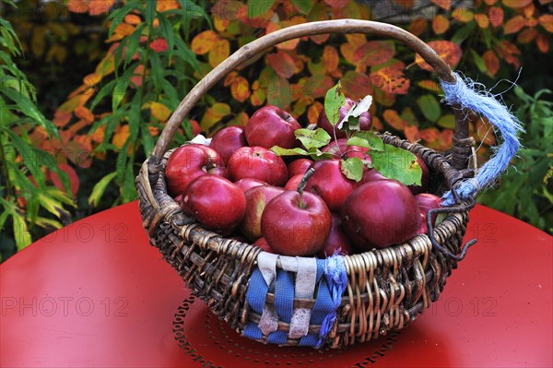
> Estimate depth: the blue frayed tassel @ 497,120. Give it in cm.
About 108.4 centimetres from the camera.
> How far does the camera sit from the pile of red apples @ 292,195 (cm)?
It's 99.7 centimetres away.
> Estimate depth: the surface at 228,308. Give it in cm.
About 98.8 centimetres from the camera.
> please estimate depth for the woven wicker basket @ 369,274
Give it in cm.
95.4 centimetres.
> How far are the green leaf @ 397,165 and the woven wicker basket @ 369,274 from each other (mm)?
The distance is about 181 millimetres.
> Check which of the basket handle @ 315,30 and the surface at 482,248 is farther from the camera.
the surface at 482,248
